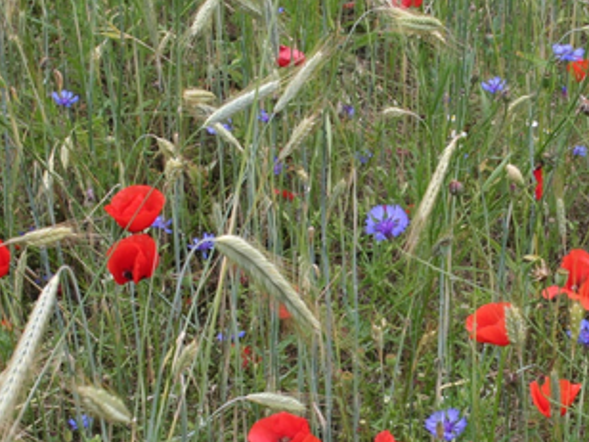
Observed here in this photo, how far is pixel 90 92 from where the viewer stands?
259cm

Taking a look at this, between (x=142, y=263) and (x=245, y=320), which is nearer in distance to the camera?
(x=142, y=263)

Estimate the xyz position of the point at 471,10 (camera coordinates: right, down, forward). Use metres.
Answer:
(0.44, -0.52, 2.92)

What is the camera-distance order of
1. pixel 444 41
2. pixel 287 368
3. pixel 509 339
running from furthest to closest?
pixel 287 368, pixel 444 41, pixel 509 339

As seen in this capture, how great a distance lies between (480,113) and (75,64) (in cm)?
97

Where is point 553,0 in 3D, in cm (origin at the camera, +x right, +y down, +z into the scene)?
(60, -51, 274)

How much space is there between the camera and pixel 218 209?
187 centimetres

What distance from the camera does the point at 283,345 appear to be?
2251 mm

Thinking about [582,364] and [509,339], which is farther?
[582,364]

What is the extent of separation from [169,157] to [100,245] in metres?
0.46

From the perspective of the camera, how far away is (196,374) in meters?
2.19

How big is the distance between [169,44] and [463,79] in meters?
0.77

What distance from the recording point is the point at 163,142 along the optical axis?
1.99m

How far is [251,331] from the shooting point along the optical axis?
2.19m

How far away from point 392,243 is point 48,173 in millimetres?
710

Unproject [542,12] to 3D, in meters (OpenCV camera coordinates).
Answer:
(0.57, -0.48, 2.69)

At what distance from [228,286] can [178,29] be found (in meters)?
0.69

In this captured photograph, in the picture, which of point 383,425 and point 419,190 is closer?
point 383,425

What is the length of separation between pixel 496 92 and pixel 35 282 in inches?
40.8

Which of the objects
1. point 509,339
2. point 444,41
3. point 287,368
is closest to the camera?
point 509,339

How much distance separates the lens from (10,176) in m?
2.49

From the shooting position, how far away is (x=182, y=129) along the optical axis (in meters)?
2.69

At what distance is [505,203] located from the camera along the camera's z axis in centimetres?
255
